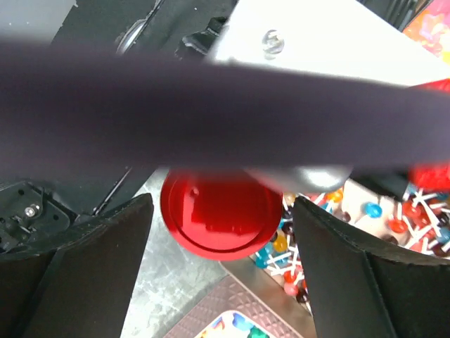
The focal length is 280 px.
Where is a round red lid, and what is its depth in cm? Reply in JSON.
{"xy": [222, 217], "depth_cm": 14.5}
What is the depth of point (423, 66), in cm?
6.4
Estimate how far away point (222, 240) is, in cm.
14.7
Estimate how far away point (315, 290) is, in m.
0.105
